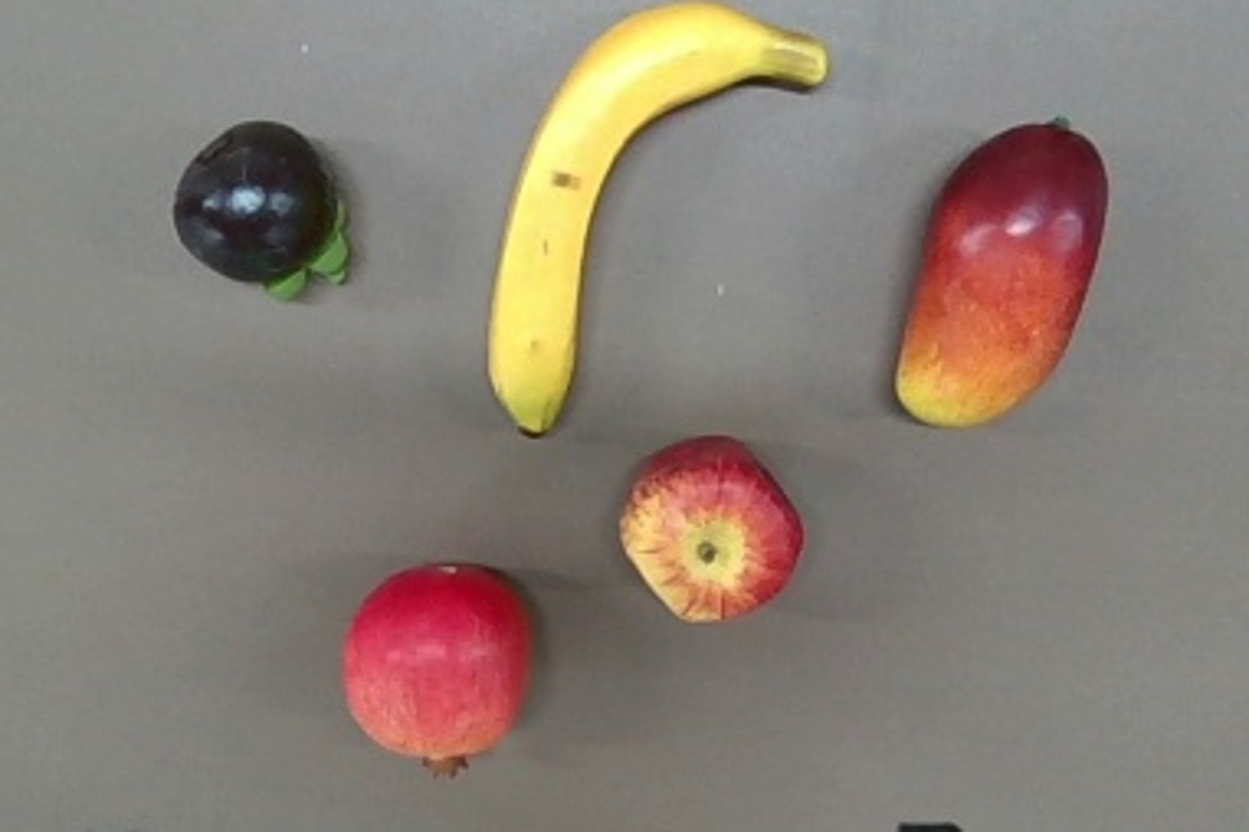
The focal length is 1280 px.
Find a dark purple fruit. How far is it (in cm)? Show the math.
Location: (260, 214)
Edge pixels: (203, 261), (317, 147)
Size in pixels = √((317 - 203)² + (261 - 147)²) = 161 px
Real size ≈ 6.1 cm
Depth = focal length · real size / size in pixels = 1280 · 6.1 / 161 = 48.5 cm
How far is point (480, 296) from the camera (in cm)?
52.7
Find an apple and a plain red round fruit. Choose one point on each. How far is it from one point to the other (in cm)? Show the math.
Apple: at (713, 529), depth ≈ 48.2 cm
Plain red round fruit: at (444, 640), depth ≈ 49.5 cm
Offset in the image plane ≈ 11.3 cm
Depth offset = 49.5 - 48.2 = 1.3 cm
Straight-line distance = √(offset in the image plane² + depth offset²) = √(11.3² + 1.3²) = 11.4 cm
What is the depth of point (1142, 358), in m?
0.516
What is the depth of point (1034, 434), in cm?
52.5
